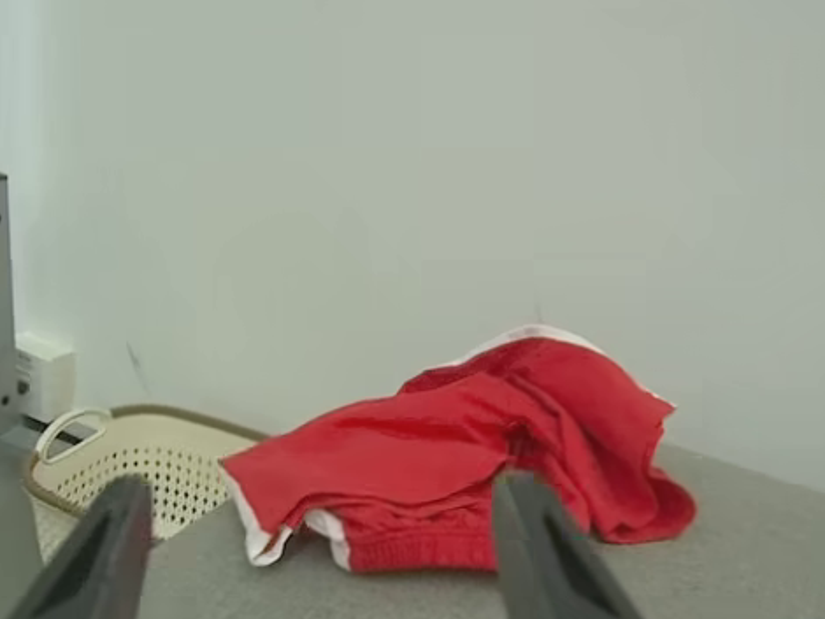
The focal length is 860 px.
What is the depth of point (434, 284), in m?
0.772
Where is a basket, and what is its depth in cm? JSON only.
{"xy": [157, 444], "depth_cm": 92.8}
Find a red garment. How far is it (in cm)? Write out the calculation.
Pixel: (383, 470)
Edge pixels: (235, 498), (662, 421)
Apparent span = √((662 − 235)² + (498 − 421)²) = 434 px
Physical span ≈ 21.6 cm
Distance from the camera = focal length × physical span / apparent span = 860 × 21.6 / 434 = 42.8 cm
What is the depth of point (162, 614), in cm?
37.1
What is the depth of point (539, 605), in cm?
8.5
